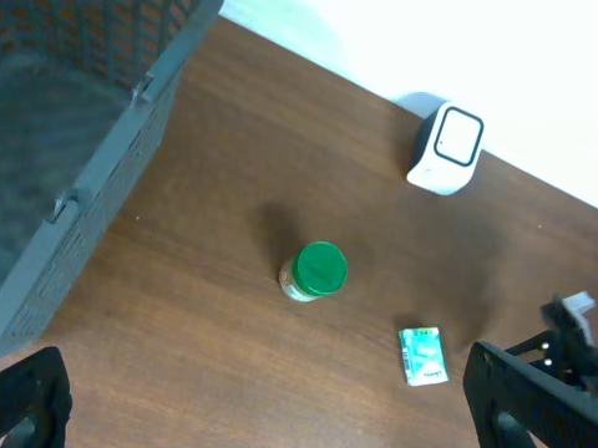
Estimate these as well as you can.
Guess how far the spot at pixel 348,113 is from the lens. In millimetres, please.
701 mm

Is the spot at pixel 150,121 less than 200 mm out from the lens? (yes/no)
No

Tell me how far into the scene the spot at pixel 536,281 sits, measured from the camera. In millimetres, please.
722 mm

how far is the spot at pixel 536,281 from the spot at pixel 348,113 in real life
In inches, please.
17.1 in

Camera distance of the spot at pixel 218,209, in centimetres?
57.2 cm

